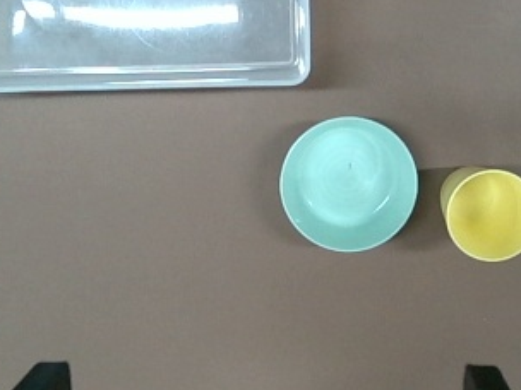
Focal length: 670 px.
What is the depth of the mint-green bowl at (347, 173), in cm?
60.6
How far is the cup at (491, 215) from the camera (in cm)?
56.6
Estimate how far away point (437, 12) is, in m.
0.599
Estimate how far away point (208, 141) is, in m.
0.618
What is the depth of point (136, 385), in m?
0.652
